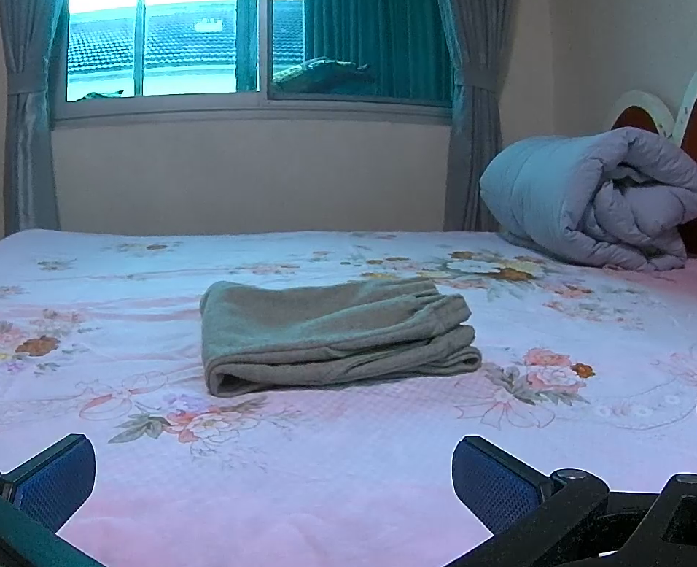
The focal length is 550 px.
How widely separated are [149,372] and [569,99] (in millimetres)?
1999

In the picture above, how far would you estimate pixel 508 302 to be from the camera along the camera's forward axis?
0.826 m

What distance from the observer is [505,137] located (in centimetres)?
208.3

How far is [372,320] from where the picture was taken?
58.8cm

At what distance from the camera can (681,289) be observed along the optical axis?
1000 millimetres

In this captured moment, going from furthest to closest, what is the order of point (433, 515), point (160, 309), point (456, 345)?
point (160, 309) > point (456, 345) > point (433, 515)

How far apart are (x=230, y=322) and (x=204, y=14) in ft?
5.748

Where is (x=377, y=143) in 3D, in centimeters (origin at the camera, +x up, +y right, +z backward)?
(52.3, 11.5, -201.2)

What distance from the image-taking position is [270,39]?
1934 millimetres

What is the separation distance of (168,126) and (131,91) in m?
0.244

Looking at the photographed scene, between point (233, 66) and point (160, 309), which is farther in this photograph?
point (233, 66)

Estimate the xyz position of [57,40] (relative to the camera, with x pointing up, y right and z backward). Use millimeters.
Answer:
(938, -1059, -1706)

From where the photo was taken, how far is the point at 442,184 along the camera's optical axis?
2093mm

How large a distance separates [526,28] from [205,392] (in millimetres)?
2112

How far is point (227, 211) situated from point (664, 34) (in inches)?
63.26

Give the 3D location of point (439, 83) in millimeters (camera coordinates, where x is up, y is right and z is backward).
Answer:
(805, 382, -2104)

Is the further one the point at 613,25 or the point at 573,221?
the point at 613,25

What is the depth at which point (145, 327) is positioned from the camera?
26.25 inches

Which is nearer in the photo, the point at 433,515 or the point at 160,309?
the point at 433,515

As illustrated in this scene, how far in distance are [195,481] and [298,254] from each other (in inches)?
33.52

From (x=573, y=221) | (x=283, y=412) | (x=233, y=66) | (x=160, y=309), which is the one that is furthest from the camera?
(x=233, y=66)

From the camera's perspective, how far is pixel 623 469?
1.218 ft

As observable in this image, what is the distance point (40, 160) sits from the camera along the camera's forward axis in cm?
166.5
